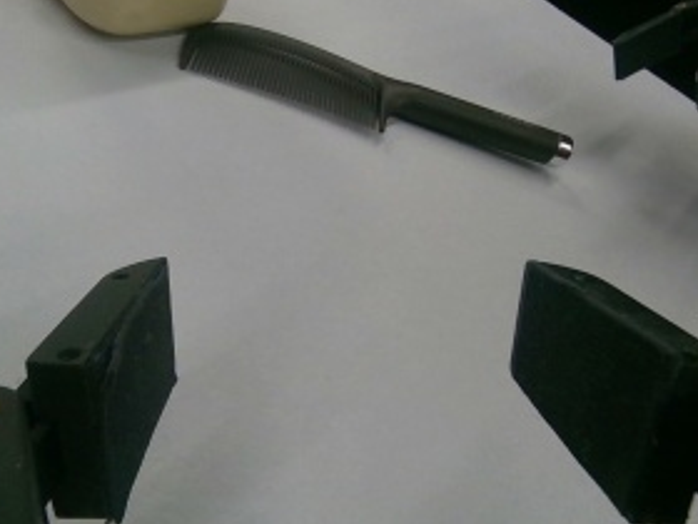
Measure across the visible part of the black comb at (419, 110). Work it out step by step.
Real span ≈ 21.5 cm
Endpoints: (187, 37), (565, 157)
Apparent span = sqrt((565 - 187)^2 + (157 - 37)^2) = 397 px
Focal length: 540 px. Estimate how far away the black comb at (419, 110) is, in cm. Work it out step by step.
Distance = focal length * real span / apparent span = 540 * 21.5 / 397 = 29.2 cm
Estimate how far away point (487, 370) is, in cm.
21.1
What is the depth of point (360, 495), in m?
0.163
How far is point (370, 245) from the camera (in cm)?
23.0
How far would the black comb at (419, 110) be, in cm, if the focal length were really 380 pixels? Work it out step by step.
Distance = focal length * real span / apparent span = 380 * 21.5 / 397 = 20.6 cm
